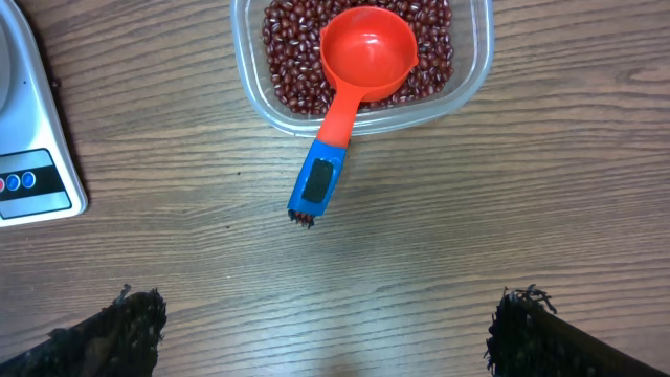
(1) by how far is the bowl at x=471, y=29 above or below the gripper axis in the wrist cam image
Round it.
Solution: Looks like 7 centimetres up.
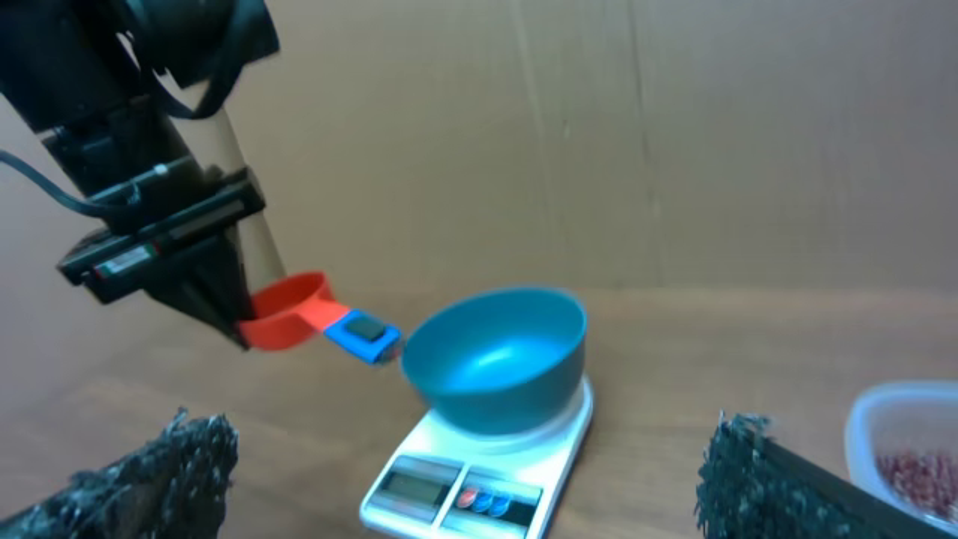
(2) by how far is the white scale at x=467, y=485 above or below the gripper axis in the wrist cam image
Round it.
Solution: Looks like 24 centimetres down.
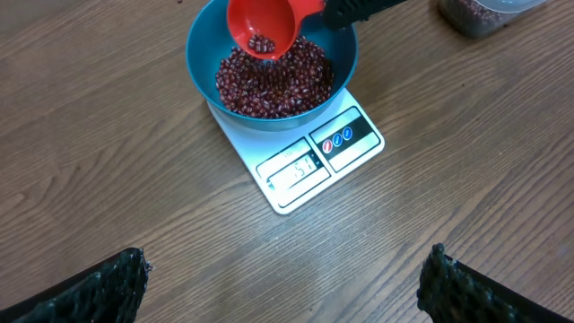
(3) by how far is the blue bowl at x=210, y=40 above or below the gripper axis in the wrist cam image
Round it.
Solution: Looks like 5 centimetres up.
